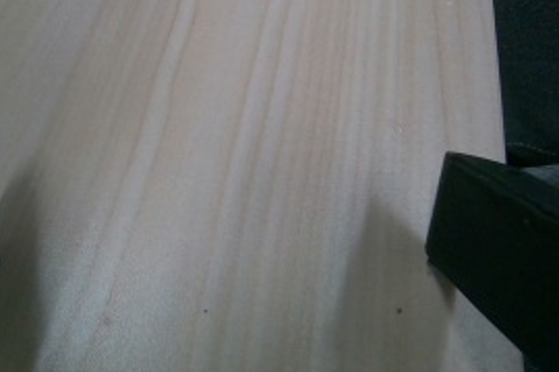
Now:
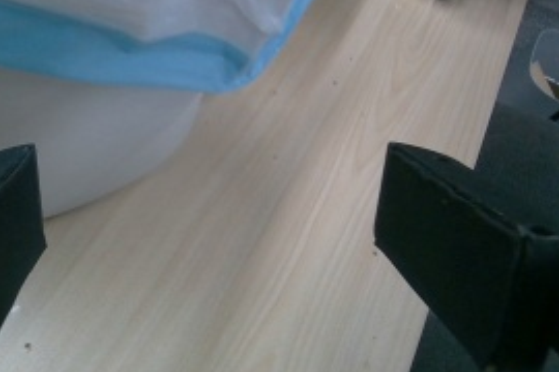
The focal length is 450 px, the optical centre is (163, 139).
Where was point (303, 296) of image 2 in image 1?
[181, 267]
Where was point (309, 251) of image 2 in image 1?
[177, 143]
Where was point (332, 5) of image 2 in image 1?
out of view
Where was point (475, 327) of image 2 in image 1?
on the gripper
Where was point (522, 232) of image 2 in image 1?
on the gripper
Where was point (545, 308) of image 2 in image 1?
on the gripper
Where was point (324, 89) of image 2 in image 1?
out of view
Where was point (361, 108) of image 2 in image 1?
out of view
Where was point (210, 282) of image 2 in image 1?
out of view
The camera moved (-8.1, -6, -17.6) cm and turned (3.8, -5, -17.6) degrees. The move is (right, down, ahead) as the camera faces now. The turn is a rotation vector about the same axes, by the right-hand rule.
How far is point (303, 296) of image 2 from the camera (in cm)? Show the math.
Match in image 1: (181, 267)
Lens distortion: small
With the camera's turn undone = (181, 267) rotated by (-3.8, 5, 17.6) degrees = (175, 305)
Shift in x = 175 - 303 = -128 px
Pixels from centre = 175 - 163 = 12 px
Depth = (focal length * move right - pixels from centre * move ahead) / shift = (450 * (-8.1) - 12 * (-17.6)) / (-128) = (-3645 - (-211.2)) / (-128) = -3433.8 / (-128) = 26.8 cm
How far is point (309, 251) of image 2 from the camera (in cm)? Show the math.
Match in image 1: (177, 143)
Lens distortion: small
With the camera's turn undone = (177, 143) rotated by (-3.8, 5, 17.6) degrees = (210, 183)
Shift in x = 210 - 309 = -99 px
Pixels from centre = 210 - 163 = 47 px
Depth = (focal length * move right - pixels from centre * move ahead) / shift = (450 * (-8.1) - 47 * (-17.6)) / (-99) = (-3645 - (-827.2)) / (-99) = -2817.8 / (-99) = 28.5 cm
